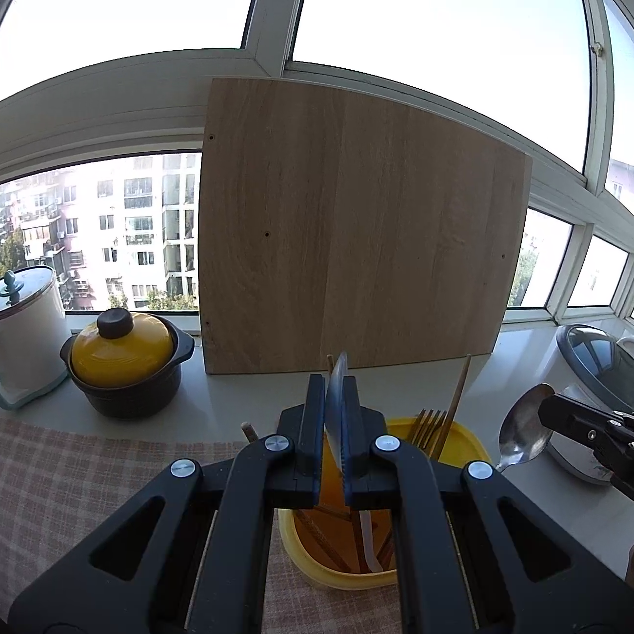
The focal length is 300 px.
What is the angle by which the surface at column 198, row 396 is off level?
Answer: 0 deg
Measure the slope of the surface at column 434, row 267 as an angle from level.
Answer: 83 deg
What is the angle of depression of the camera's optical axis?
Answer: 30 deg
